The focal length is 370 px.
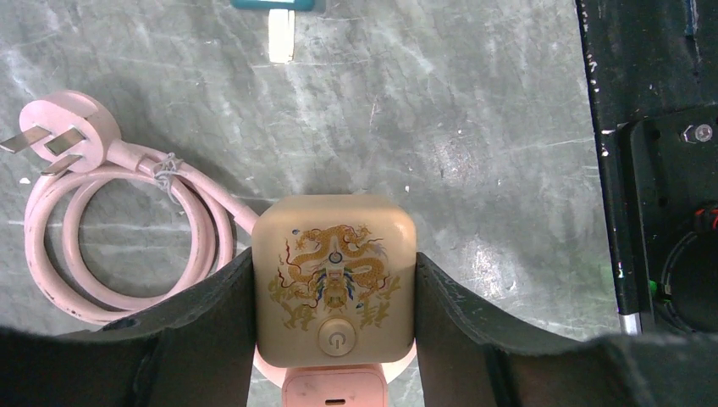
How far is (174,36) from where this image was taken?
0.639 feet

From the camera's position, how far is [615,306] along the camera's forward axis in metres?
0.230

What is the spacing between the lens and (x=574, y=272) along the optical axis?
0.225m

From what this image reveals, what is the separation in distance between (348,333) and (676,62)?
0.247 m

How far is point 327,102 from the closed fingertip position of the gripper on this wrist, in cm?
9.4

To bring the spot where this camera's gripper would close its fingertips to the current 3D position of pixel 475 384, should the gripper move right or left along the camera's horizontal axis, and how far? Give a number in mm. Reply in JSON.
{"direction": "right", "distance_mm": 25}

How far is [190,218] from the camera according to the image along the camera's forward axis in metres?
0.195

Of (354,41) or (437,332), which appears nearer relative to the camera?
(437,332)

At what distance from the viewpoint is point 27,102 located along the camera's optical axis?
0.193 meters

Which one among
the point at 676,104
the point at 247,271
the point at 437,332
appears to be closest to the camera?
the point at 437,332

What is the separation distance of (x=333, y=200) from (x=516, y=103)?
0.141 metres

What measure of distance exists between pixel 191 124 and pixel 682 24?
0.287 m

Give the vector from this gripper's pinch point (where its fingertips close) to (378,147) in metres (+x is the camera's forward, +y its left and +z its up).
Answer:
(0.059, -0.018, 0.050)

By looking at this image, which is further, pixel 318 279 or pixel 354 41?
pixel 354 41

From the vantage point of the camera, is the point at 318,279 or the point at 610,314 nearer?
the point at 318,279

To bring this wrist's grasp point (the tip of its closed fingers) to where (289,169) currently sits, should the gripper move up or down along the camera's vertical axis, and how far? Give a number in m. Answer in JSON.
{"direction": "up", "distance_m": 0.038}

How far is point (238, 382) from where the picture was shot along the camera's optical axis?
92 millimetres

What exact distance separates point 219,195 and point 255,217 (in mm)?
22

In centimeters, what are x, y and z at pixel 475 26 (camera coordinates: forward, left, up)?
(20.6, -6.7, 10.1)

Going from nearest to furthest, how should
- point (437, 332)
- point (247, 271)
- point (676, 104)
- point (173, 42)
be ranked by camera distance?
point (437, 332) → point (247, 271) → point (173, 42) → point (676, 104)

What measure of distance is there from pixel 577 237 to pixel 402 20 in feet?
0.544

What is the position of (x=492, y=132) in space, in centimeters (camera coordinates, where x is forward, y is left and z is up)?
(21.3, -7.8, 4.3)

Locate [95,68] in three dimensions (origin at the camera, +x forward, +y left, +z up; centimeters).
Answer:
(19.3, 14.1, 7.4)

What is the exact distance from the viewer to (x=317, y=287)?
122mm

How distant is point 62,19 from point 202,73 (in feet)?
0.248

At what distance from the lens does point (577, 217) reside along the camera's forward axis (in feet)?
0.728

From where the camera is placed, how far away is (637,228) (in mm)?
219
